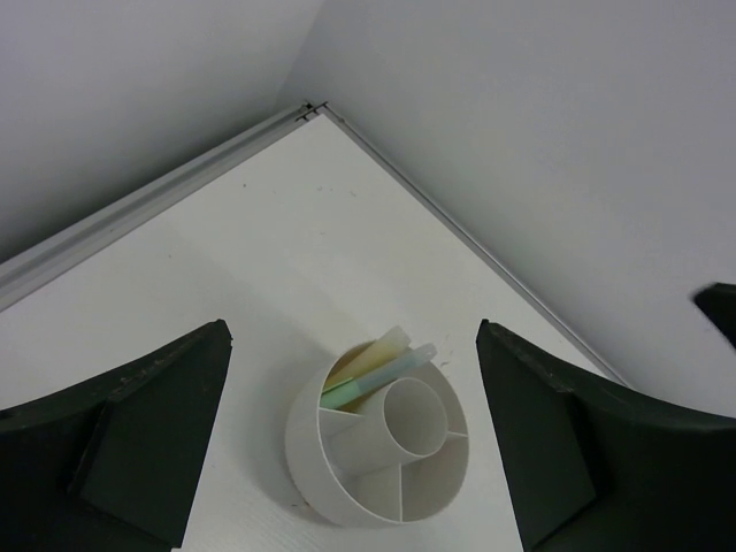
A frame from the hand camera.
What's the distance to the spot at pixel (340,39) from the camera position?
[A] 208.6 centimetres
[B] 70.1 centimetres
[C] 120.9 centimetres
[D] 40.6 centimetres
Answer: [B]
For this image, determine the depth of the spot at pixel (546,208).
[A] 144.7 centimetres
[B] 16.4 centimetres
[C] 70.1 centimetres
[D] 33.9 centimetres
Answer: [C]
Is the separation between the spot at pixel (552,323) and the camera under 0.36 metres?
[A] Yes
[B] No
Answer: [B]
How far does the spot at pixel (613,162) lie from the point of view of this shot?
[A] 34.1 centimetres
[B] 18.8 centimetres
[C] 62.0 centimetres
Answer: [C]
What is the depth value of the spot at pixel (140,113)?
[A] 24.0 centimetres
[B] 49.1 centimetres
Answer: [B]
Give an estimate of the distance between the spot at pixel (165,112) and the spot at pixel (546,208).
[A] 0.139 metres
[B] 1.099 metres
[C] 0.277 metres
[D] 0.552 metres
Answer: [D]
